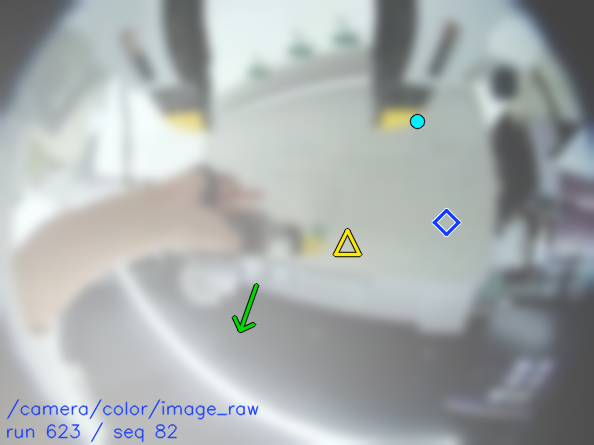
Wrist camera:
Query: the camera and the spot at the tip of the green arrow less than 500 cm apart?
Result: yes
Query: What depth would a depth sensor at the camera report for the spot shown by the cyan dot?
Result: 25.3 cm
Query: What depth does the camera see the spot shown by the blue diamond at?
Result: 23.6 cm
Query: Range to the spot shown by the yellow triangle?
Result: 32.0 cm
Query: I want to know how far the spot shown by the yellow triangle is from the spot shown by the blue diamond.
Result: 17.2 cm
